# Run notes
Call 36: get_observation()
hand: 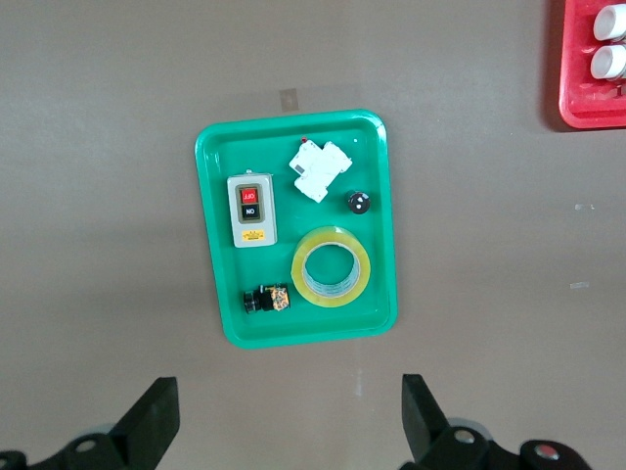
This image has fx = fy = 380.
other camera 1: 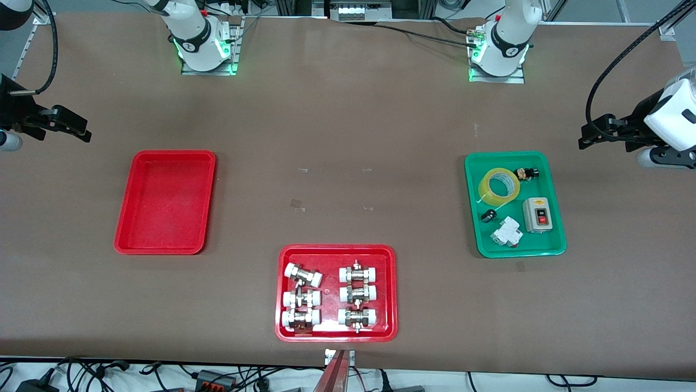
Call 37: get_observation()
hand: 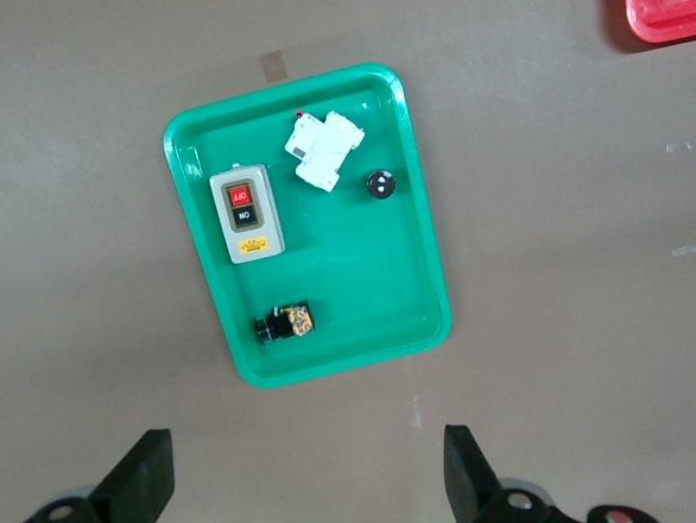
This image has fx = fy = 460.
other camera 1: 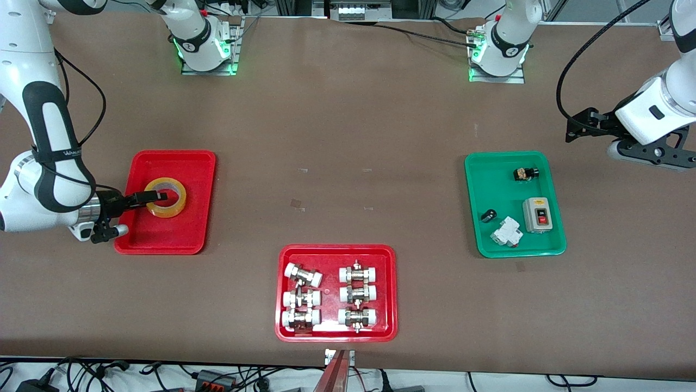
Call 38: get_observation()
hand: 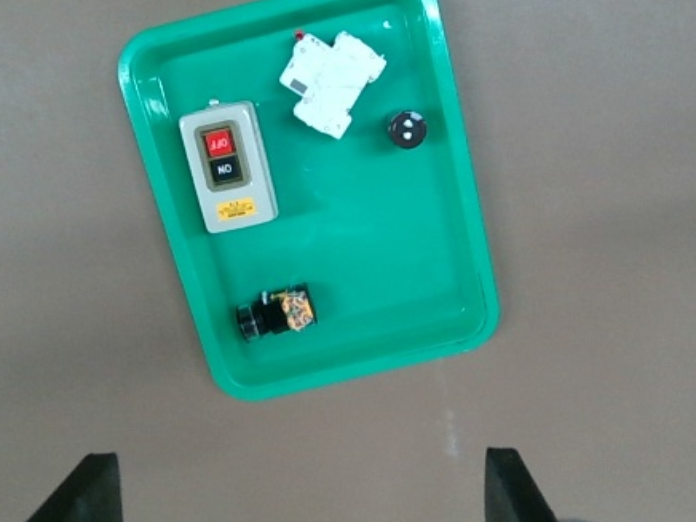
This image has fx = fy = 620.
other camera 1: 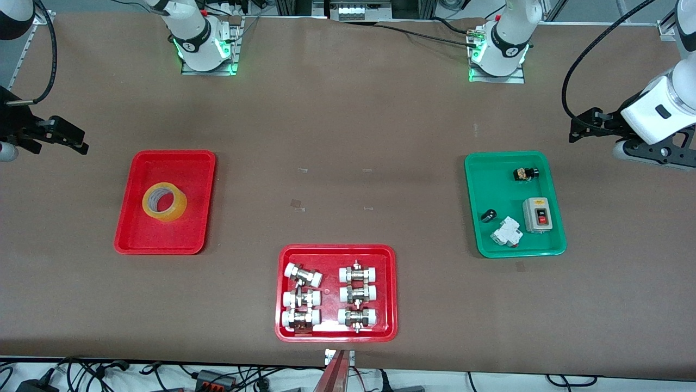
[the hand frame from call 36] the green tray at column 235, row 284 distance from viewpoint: 57cm
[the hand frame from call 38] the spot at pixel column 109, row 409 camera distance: 60cm
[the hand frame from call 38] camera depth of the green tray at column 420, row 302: 57cm
